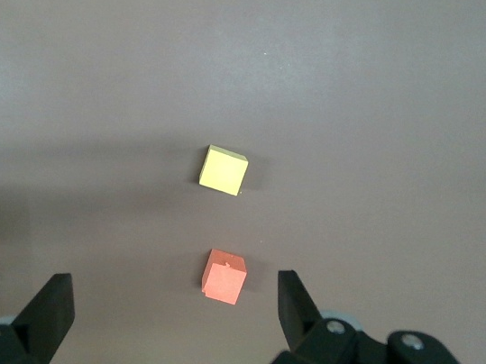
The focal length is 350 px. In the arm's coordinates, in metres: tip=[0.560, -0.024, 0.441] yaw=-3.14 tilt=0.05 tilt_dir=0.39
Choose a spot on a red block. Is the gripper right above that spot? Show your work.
Red block: at (224, 276)
Where the gripper would land: (202, 149)
Gap right in the image ≈ 0.037 m
Gap up in the image ≈ -0.203 m
Image right, in the arm's axes = (cos(yaw), sin(yaw)) = (cos(-3.14), sin(-3.14)) = (-1.000, -0.002)
Image up, in the arm's axes = (-sin(yaw), cos(yaw)) = (0.002, -1.000)
Move = gap right × image right + gap up × image up = 0.037 × (-1.000, -0.002) + (-0.203) × (0.002, -1.000) = (-0.037, 0.203) m
Goal = tip + move = (0.560, -0.024) + (-0.037, 0.203) = (0.523, 0.179) m
Length of the move = √((-0.037)² + 0.203²) = 0.206 m
Lined up (within 0.02 m)? 0.206 ≥ 0.02, so no
